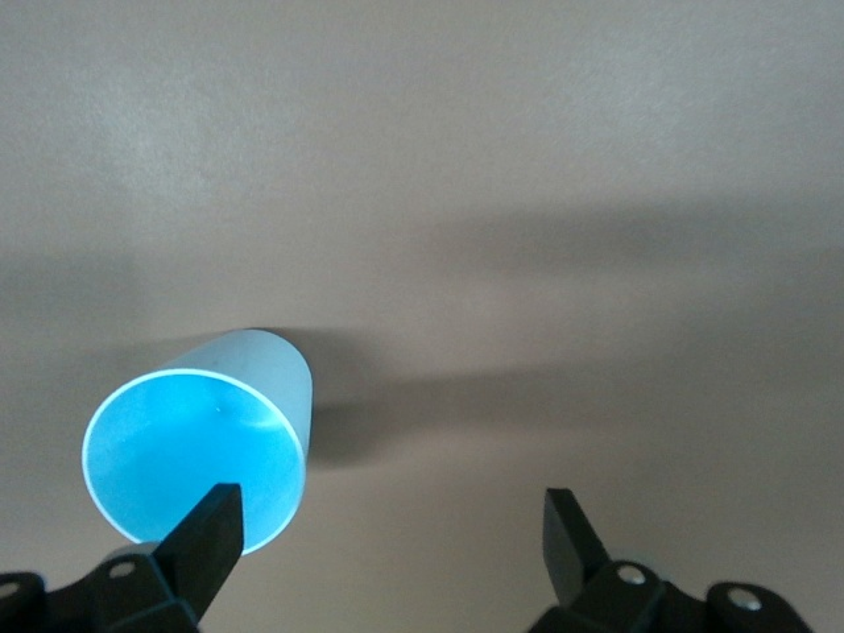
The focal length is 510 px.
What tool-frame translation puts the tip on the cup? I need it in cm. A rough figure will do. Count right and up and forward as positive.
-9, 1, 9

